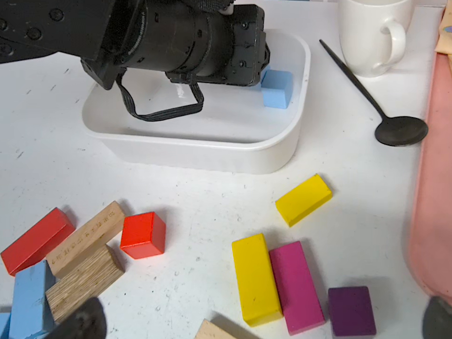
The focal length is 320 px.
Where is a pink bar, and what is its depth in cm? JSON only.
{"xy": [300, 303], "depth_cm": 24.5}
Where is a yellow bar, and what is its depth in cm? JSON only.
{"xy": [259, 297], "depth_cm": 24.1}
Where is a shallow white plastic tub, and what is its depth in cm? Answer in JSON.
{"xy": [227, 124], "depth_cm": 38.4}
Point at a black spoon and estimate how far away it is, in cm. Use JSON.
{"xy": [404, 130], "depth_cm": 32.3}
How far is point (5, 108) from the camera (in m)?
0.469
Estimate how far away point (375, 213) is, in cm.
29.5
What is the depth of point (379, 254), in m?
0.273
